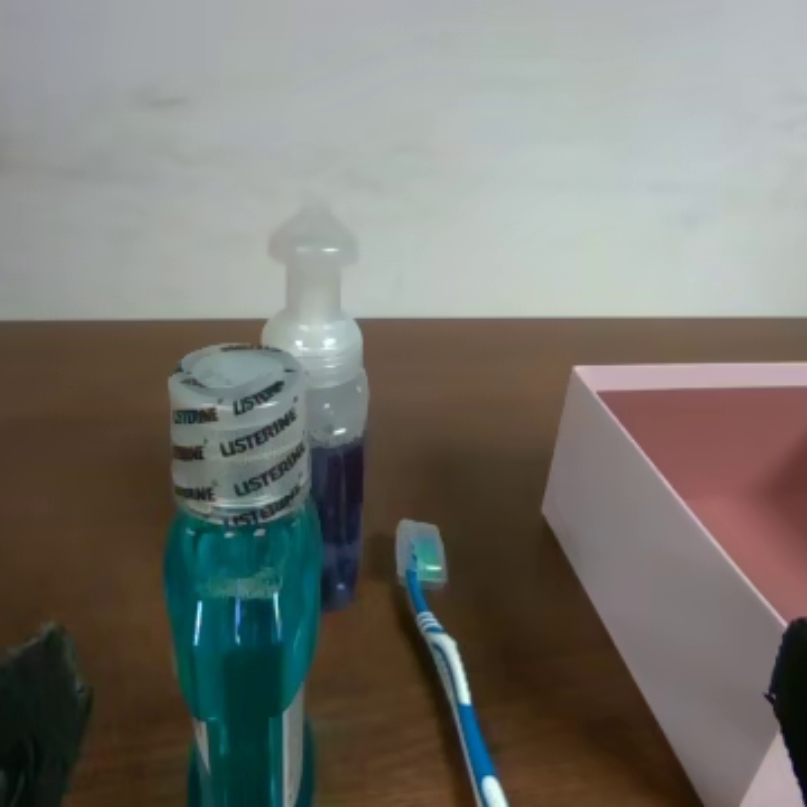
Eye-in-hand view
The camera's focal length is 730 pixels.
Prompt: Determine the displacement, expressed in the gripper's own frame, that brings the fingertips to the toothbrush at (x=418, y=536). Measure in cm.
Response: Using the gripper's own axes, the move from the fingertips to the toothbrush at (x=418, y=536) is 1 centimeter to the left, 15 centimeters down and 23 centimeters forward.

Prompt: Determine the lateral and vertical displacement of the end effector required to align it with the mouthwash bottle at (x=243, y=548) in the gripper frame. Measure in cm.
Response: The alignment correction needed for the mouthwash bottle at (x=243, y=548) in the tool frame is 4 centimeters to the left and 3 centimeters down.

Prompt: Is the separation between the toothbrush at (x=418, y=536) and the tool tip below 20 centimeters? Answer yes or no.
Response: no

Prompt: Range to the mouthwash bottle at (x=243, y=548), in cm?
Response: The estimated depth of the mouthwash bottle at (x=243, y=548) from the camera is 17 centimeters.

